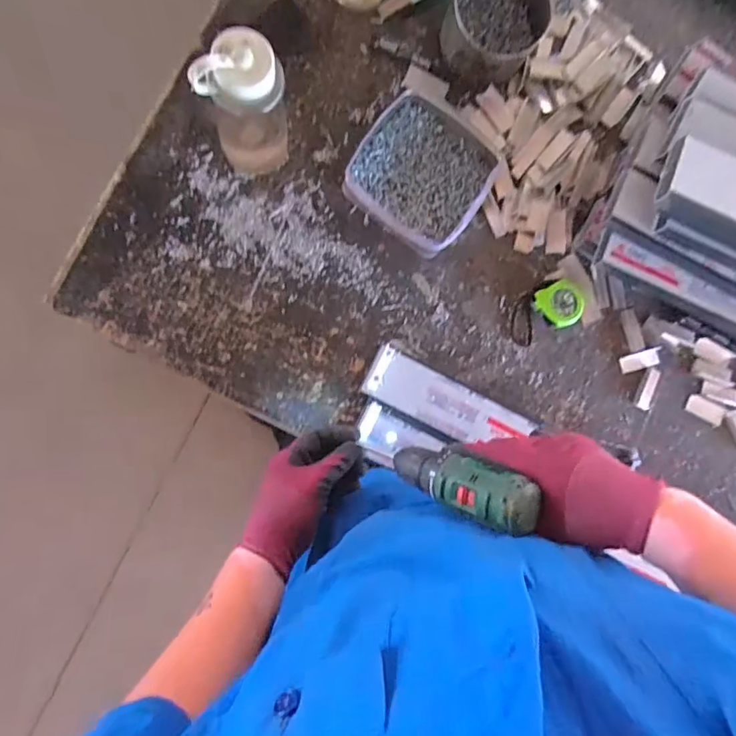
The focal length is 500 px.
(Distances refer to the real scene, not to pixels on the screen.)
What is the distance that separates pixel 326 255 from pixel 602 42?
0.55 m

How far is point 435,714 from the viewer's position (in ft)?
0.72

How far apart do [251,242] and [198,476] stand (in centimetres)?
79.9

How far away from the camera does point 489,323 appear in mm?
763

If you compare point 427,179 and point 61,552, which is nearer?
point 427,179

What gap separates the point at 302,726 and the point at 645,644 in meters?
0.20

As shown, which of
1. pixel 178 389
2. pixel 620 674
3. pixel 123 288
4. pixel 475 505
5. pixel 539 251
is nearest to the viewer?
pixel 620 674

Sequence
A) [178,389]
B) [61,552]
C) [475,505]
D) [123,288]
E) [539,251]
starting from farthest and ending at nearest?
1. [178,389]
2. [61,552]
3. [539,251]
4. [123,288]
5. [475,505]

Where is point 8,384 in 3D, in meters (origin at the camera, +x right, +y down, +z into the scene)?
(-0.685, 0.031, 0.956)

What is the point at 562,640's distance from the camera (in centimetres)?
28.3

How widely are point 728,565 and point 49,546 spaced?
45.08 inches

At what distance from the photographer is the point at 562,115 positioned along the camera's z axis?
0.78 m

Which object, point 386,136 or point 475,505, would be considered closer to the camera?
point 475,505

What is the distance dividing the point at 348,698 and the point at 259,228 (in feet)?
2.04

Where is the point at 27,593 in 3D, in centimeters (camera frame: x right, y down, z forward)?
(-66.4, 44.0, 98.1)

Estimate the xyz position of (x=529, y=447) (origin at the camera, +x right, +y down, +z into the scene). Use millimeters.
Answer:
(146, 72, 453)

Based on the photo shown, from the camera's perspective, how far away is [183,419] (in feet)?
4.28

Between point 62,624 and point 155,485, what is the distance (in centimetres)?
33.3

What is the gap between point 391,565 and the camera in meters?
0.38

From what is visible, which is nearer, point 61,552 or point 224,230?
point 224,230

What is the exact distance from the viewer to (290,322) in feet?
2.39

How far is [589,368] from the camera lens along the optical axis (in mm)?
780

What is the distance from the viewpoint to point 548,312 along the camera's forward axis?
74.8 centimetres
